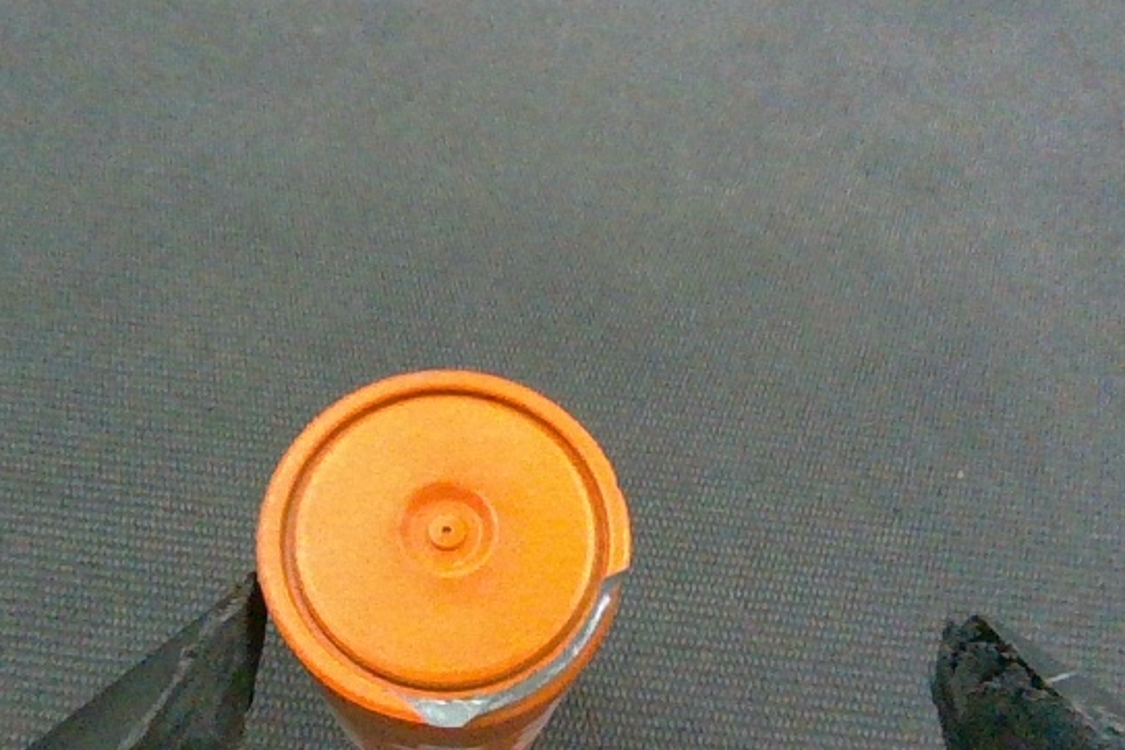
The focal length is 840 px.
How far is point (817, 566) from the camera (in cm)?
18.9
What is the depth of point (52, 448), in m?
0.189
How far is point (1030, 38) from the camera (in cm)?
31.9
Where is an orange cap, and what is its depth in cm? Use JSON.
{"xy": [442, 531], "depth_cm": 9.4}
